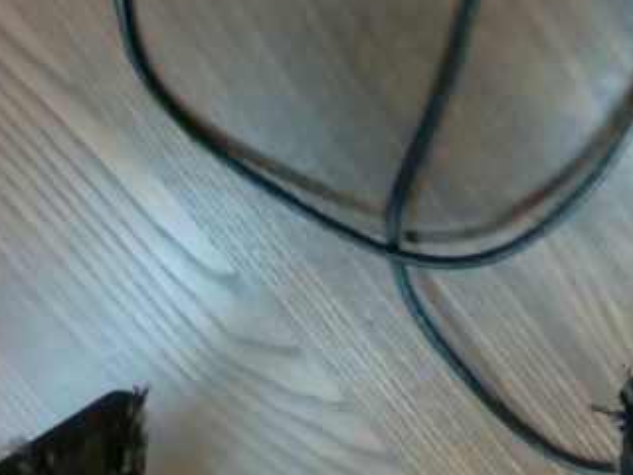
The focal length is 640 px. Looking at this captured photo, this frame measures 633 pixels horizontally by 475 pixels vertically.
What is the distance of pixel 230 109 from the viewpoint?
0.765ft

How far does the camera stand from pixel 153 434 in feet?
0.98

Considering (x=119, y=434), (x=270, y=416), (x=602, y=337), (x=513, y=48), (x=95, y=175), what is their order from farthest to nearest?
1. (x=270, y=416)
2. (x=95, y=175)
3. (x=602, y=337)
4. (x=513, y=48)
5. (x=119, y=434)

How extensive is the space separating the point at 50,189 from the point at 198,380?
0.323 ft

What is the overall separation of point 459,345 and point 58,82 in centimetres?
18.0

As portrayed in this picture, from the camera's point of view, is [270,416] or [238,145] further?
[270,416]

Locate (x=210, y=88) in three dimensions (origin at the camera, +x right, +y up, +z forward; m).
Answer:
(-0.037, 0.054, 0.232)

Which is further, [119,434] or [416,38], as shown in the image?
[416,38]

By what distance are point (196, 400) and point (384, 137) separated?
14.3 cm

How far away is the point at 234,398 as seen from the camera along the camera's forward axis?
280 mm

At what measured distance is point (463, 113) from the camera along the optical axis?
211 millimetres

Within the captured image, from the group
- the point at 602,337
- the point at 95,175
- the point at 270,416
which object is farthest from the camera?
the point at 270,416

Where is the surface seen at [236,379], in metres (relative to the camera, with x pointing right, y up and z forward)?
(-0.032, -0.058, 0.276)

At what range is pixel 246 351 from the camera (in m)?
0.27

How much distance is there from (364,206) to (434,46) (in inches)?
2.44

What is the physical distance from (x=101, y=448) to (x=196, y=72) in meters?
0.17

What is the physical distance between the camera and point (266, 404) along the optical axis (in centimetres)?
27.7

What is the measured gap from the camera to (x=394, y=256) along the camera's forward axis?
0.765ft

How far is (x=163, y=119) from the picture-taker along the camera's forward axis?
0.24 meters

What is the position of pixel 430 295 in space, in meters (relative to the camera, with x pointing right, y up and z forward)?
(0.043, -0.022, 0.239)

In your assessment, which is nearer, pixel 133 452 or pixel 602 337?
pixel 133 452

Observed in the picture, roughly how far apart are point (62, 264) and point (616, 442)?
9.17 inches

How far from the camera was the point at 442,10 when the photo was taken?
0.660 ft
